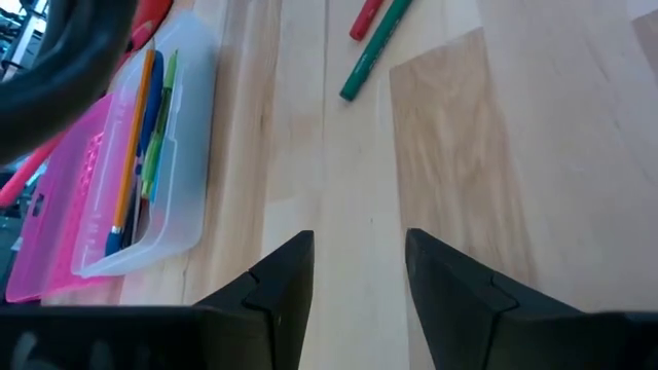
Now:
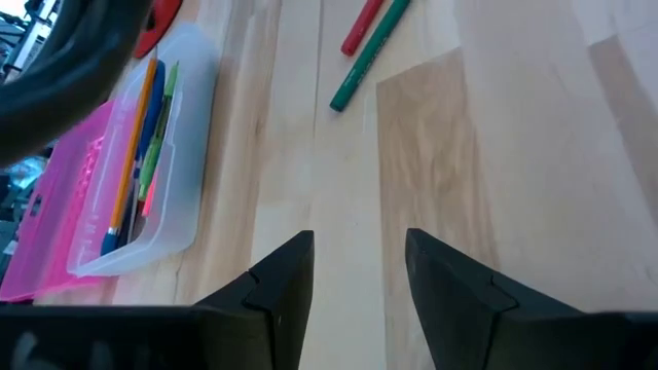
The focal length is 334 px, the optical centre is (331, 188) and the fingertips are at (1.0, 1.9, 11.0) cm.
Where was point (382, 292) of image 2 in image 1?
[404, 293]
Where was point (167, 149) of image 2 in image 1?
[168, 144]
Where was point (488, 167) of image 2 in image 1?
[518, 158]
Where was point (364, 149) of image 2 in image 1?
[378, 141]
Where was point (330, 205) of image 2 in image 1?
[343, 200]
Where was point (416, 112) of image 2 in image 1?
[435, 99]
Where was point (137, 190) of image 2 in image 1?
[139, 187]
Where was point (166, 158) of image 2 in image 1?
[168, 154]
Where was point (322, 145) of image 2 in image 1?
[332, 137]
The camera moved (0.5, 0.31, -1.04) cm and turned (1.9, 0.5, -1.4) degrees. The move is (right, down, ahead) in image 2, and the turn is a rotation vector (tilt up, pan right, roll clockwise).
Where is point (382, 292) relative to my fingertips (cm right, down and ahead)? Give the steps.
In image 1: (404, 293)
Lens distortion: small
Corrected for the turn = (404, 293) rotated by (-1.9, -0.5, 1.4) degrees = (399, 307)
Parallax in x = 399 − 382 = 17 px
Pixels from centre = 399 − 331 = 68 px
Depth = (focal length × move right − pixels from centre × move ahead) / parallax = (334 × 0.5 − 68 × (-1.04)) / 17 = (167 − (-70.72)) / 17 = 237.72 / 17 = 14.0 cm
Right of the camera = (x − centre x) × depth / focal length = (382 − 331) × 14.0 / 334 = 2.1 cm
Down from the camera = (y − centre y) × depth / focal length = (292 − 188) × 14.0 / 334 = 4.4 cm
From the fingertips = (right, down, depth) − fingertips = (2.1, 4.4, 14.0) − (1.0, 1.9, 11.0) = (1.1, 2.5, 3.0) cm
Would closing now pinch that exact spot? no
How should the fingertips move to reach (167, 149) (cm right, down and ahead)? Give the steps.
In image 1: (168, 144)
Lens distortion: small
Corrected for the turn = (168, 144) rotated by (-1.9, -0.5, 1.4) degrees = (166, 151)
Parallax in y = 151 − 149 = 2 px, too small to triangulate
Depth ≈ 24.0 cm
Right of the camera = (x − centre x) × depth / focal length = (167 − 331) × 24.0 / 334 = -11.8 cm
Down from the camera = (y − centre y) × depth / focal length = (149 − 188) × 24.0 / 334 = -2.8 cm
From the fingertips = (right, down, depth) − fingertips = (-11.8, -2.8, 24.0) − (1.0, 1.9, 11.0) = (-12.8, -4.7, 13.0) cm
Would closing now pinch that exact spot? no
